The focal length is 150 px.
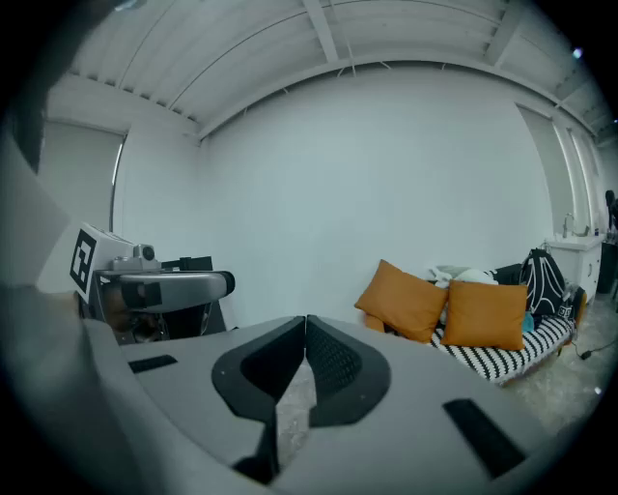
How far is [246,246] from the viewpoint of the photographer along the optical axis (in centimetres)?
144.2

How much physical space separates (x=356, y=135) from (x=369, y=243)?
0.89 m

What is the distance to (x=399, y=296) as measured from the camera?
80.6cm

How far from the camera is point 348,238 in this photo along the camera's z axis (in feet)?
3.62

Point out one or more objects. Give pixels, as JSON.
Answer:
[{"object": "black bag", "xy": [543, 281]}]

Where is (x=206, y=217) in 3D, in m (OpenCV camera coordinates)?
(-1.352, -0.381, 1.663)

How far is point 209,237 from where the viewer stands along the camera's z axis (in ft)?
5.45

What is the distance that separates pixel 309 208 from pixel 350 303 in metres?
0.85

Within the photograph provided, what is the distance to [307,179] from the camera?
46.43 inches

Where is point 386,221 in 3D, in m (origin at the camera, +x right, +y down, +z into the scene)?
(0.569, -0.178, 0.995)

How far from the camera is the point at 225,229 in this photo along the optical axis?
154.2 cm

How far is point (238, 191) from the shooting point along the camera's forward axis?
1443 mm

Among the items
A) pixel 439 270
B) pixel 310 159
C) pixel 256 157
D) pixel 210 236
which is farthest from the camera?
pixel 210 236

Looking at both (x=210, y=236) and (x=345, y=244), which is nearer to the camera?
(x=345, y=244)

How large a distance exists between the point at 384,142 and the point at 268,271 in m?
1.51

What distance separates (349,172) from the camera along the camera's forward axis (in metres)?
1.06

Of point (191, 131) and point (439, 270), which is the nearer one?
point (439, 270)

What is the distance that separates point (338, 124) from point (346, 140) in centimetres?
19.2
